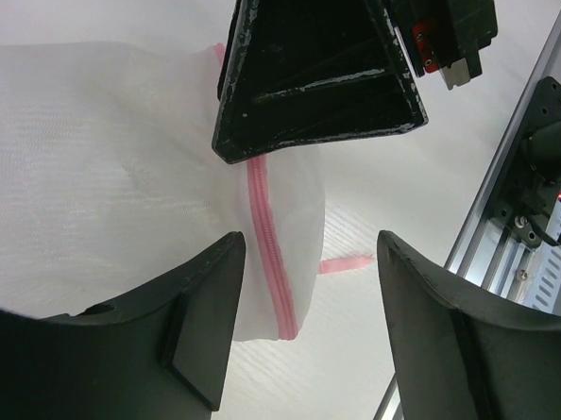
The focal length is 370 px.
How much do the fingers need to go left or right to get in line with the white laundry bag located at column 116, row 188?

Left: 13.6cm

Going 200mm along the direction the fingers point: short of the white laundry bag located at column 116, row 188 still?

No

